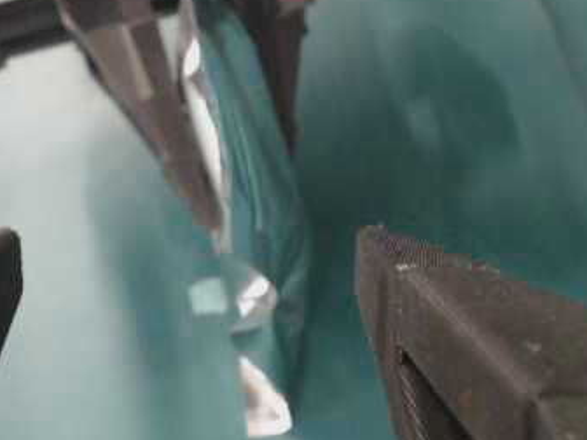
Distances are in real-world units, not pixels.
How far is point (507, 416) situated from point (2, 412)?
329 mm

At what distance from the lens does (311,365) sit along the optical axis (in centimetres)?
38.7

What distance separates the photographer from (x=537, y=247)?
395 millimetres

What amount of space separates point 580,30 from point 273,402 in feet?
0.593

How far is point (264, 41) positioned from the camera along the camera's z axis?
312 mm

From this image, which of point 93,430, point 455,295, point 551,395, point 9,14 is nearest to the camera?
point 551,395

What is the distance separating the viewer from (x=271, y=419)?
377 mm

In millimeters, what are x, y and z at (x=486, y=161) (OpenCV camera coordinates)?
(68, -21, 412)

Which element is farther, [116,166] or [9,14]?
[116,166]

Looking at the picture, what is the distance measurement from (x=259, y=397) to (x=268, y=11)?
131mm

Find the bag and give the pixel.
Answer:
(247, 171)

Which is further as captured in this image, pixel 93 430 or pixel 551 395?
pixel 93 430

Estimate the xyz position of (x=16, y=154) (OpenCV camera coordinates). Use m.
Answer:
(-0.110, -0.026, 0.446)

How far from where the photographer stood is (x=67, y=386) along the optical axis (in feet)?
1.306

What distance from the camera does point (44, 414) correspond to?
15.53 inches

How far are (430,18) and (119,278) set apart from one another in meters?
0.156

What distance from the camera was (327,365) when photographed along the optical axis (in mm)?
386

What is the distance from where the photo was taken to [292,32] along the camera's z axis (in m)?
0.323
